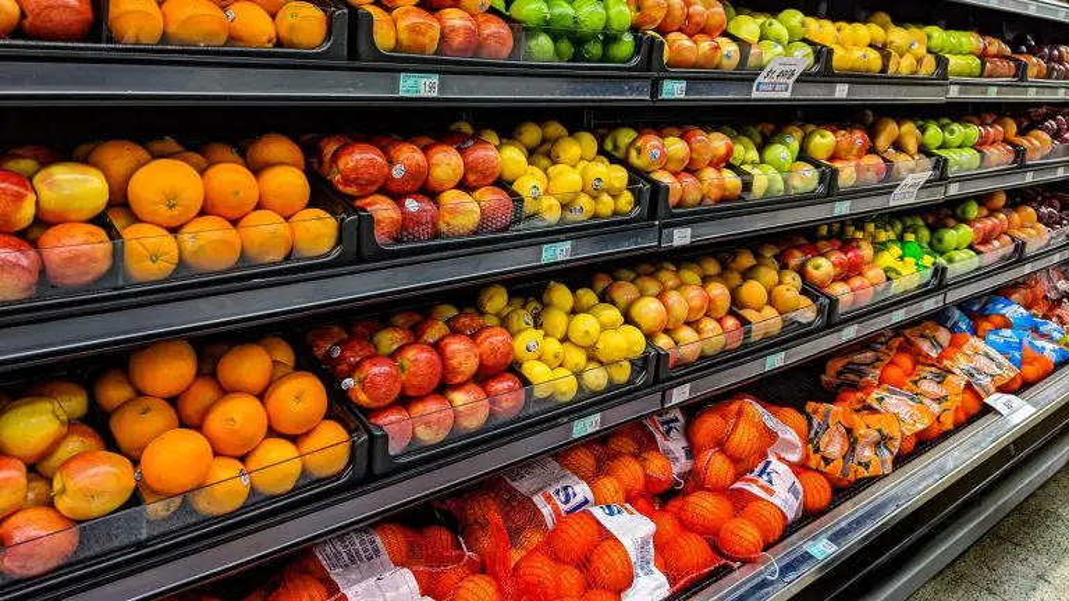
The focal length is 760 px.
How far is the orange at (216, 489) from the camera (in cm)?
134.6
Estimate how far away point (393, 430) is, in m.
1.575
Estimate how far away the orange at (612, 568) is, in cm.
177.7
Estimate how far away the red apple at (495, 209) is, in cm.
171.5
